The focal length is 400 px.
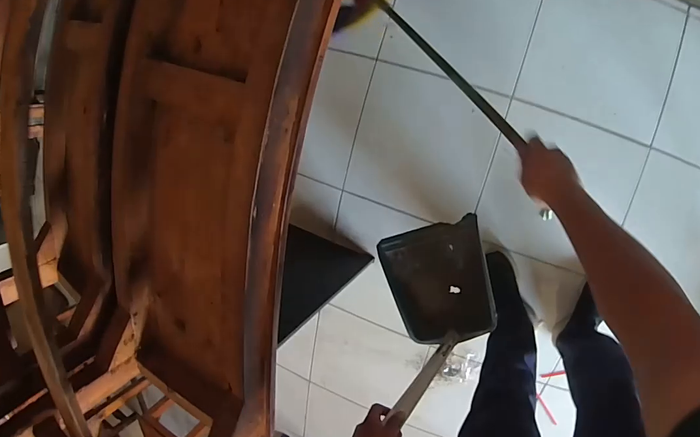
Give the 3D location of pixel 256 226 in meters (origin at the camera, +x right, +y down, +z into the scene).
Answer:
(-0.096, 0.009, 0.402)

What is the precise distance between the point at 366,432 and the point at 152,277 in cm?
41.1

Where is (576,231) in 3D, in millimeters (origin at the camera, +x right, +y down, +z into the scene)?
(258, 18, 410)

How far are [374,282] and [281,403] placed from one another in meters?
0.89

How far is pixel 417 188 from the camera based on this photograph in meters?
1.15

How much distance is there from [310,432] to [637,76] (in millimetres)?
1903

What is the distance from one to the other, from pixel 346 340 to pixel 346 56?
0.96 m

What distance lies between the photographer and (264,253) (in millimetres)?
440

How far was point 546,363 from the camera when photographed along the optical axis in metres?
1.12

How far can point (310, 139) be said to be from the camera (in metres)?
1.27

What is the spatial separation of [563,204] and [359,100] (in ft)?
2.68

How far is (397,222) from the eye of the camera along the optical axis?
1.22 m

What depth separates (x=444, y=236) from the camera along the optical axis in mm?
913

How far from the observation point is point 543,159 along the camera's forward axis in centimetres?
51.3

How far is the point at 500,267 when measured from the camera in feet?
3.46

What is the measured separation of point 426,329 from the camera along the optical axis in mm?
915

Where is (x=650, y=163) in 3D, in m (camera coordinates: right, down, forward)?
(0.784, -0.143, 0.837)
